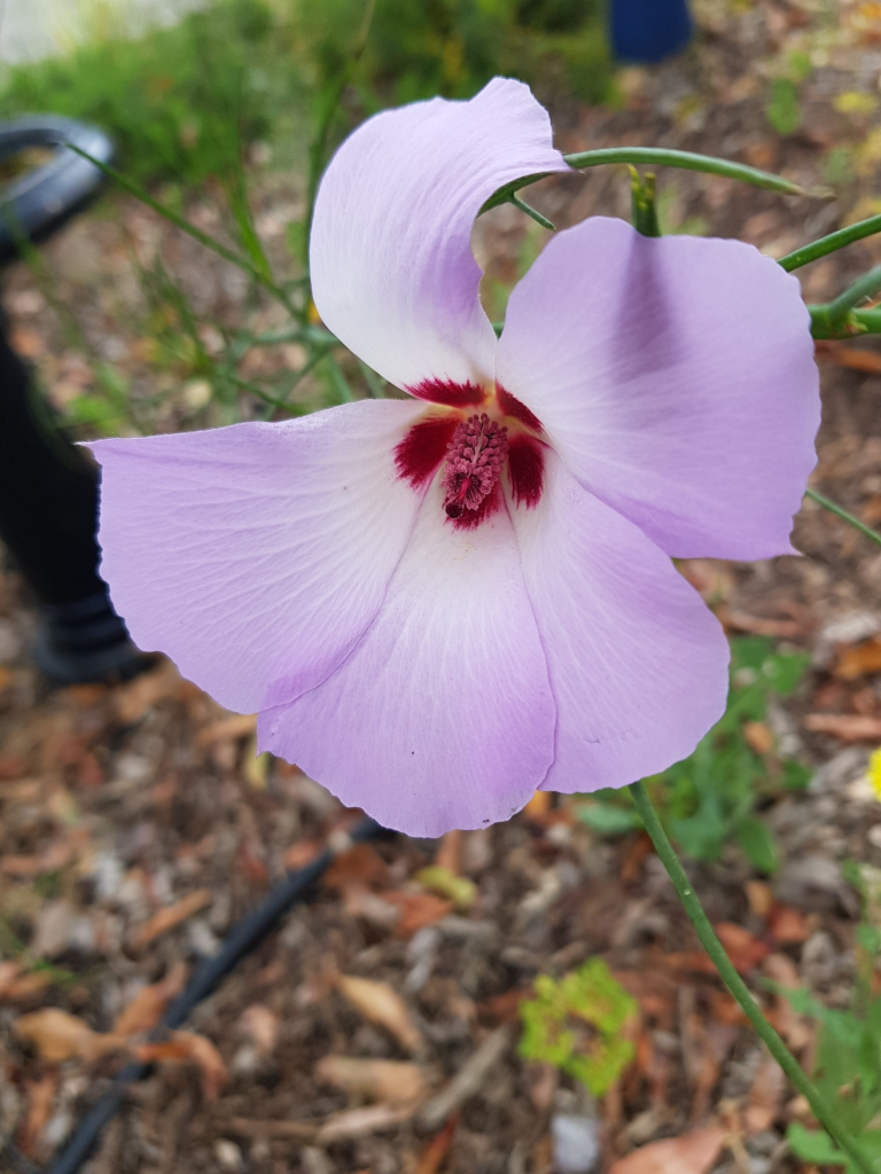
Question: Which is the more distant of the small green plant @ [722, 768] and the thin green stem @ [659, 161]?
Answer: the small green plant

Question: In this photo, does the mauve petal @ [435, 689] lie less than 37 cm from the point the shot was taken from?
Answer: yes

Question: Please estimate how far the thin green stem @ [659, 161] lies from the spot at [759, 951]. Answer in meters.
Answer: about 0.274 m

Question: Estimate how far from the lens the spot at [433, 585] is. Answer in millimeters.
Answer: about 208 mm

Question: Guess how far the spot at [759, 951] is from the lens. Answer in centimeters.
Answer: about 39.6 cm

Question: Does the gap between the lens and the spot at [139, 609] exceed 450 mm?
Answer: no

